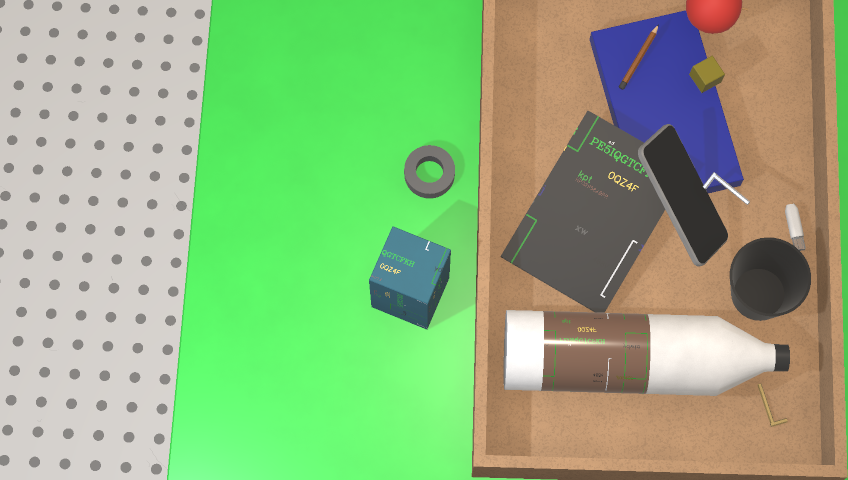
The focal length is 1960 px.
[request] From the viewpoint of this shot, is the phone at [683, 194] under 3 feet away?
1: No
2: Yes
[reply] 1
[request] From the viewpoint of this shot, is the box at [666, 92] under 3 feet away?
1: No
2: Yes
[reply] 1
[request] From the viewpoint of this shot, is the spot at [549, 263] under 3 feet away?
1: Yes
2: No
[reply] 2
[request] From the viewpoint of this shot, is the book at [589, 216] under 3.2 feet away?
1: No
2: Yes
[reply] 1
